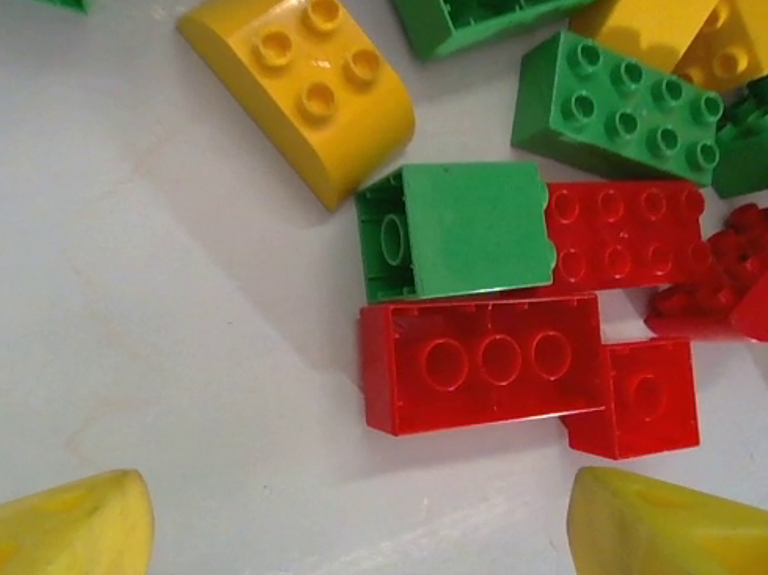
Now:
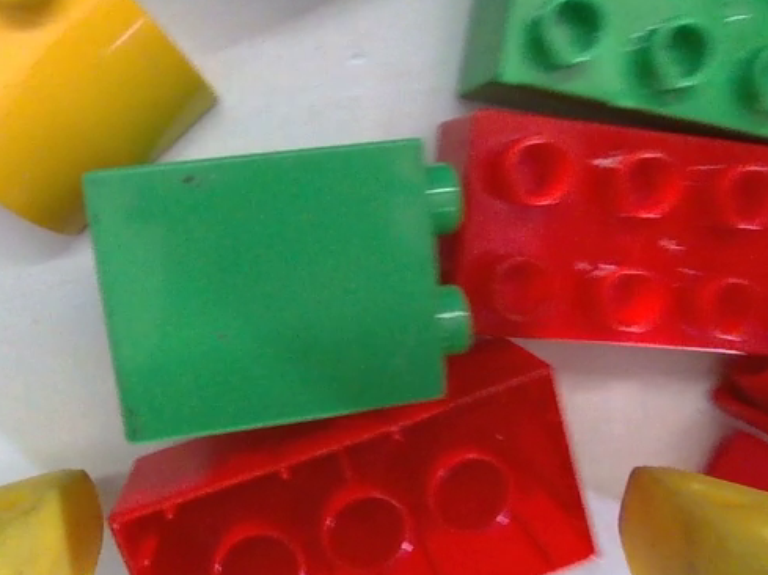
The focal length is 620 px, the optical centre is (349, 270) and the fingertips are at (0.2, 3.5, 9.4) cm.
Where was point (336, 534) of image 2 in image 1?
[485, 357]
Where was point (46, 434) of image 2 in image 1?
[292, 321]
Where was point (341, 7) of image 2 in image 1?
[455, 96]
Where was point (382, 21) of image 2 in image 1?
[474, 106]
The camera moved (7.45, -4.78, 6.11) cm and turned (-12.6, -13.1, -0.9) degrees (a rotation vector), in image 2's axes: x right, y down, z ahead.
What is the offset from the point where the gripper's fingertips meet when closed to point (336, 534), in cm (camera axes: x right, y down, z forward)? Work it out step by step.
Same point in image 1: (485, 357)
Lens distortion: small
With the camera's turn undone = (485, 357) rotated by (12.6, 13.1, 0.9) degrees = (643, 224)
Disparity in y = 224 - 534 = -310 px
Pixels from centre = 224 - 270 = -46 px
Depth = (focal length * move down - pixels from centre * move ahead) / disparity = (620 * (-4.78) - (-46) * 6.11) / (-310) = (-2963.6 - (-281.06)) / (-310) = -2682.54 / (-310) = 8.7 cm
Right of the camera = (x - centre x) * depth / focal length = (336 - 349) * 8.7 / 620 = -0.2 cm
Down from the camera = (y - centre y) * depth / focal length = (534 - 270) * 8.7 / 620 = 3.7 cm
From the fingertips = (right, down, depth) - fingertips = (-0.2, 3.7, 8.7) - (0.2, 3.5, 9.4) = (-0.4, 0.2, -0.7) cm
Between the fingers? yes
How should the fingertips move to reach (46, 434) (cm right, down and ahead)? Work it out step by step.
Same point in image 1: (292, 321)
Lens distortion: small
With the camera's turn undone = (292, 321) rotated by (12.6, 13.1, 0.9) degrees = (435, 184)
Disparity in x = 435 - 46 = 389 px
Pixels from centre = 435 - 349 = 86 px
Depth = (focal length * move right - pixels from centre * move ahead) / disparity = (620 * 7.45 - 86 * 6.11) / 389 = (4619 - 525.46) / 389 = 4093.54 / 389 = 10.5 cm
Right of the camera = (x - centre x) * depth / focal length = (46 - 349) * 10.5 / 620 = -5.1 cm
Down from the camera = (y - centre y) * depth / focal length = (434 - 270) * 10.5 / 620 = 2.8 cm
From the fingertips = (right, down, depth) - fingertips = (-5.1, 2.8, 10.5) - (0.2, 3.5, 9.4) = (-5.3, -0.7, 1.1) cm
Between the fingers? no
